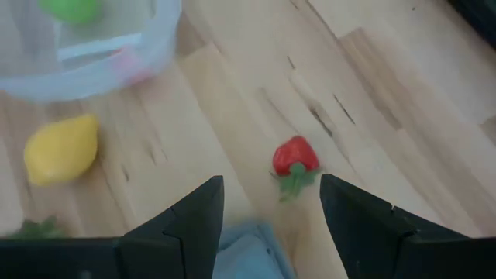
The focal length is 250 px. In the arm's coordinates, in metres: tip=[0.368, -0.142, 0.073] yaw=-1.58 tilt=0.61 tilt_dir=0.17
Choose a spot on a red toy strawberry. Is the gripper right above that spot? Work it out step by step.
Red toy strawberry: pixel (295, 161)
Going straight down, the gripper lands at: (276, 191)
Gap right in the picture ≈ 0.013 m
Gap up in the picture ≈ 0.018 m
Picture right, in the arm's axes = (cos(yaw), sin(yaw)) = (cos(-1.58), sin(-1.58)) = (-0.009, -1.000)
Picture up, in the arm's axes = (-sin(yaw), cos(yaw)) = (1.000, -0.009)
Move = gap right · picture right + gap up · picture up = 0.013 · (-0.009, -1.000) + 0.018 · (1.000, -0.009) = (0.018, -0.013) m
Target = tip + move = (0.368, -0.142) + (0.018, -0.013) = (0.386, -0.155) m
Length of the move = √(0.018² + (-0.013)²) = 0.022 m
Lined up (within 0.02 m)? 0.022 ≥ 0.02, so no
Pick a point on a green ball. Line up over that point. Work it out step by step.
Green ball: pixel (76, 12)
Going straight down, the gripper lands at: (276, 191)
Gap right in the picture ≈ -0.171 m
Gap up in the picture ≈ 0.152 m
Picture right, in the arm's axes = (cos(yaw), sin(yaw)) = (cos(-1.58), sin(-1.58)) = (-0.009, -1.000)
Picture up, in the arm's axes = (-sin(yaw), cos(yaw)) = (1.000, -0.009)
Move = gap right · picture right + gap up · picture up = -0.171 · (-0.009, -1.000) + 0.152 · (1.000, -0.009) = (0.154, 0.170) m
Target = tip + move = (0.368, -0.142) + (0.154, 0.170) = (0.522, 0.028) m
Length of the move = √(0.154² + 0.170²) = 0.229 m
Lined up before moving (within 0.02 m)? 0.229 ≥ 0.02, so no
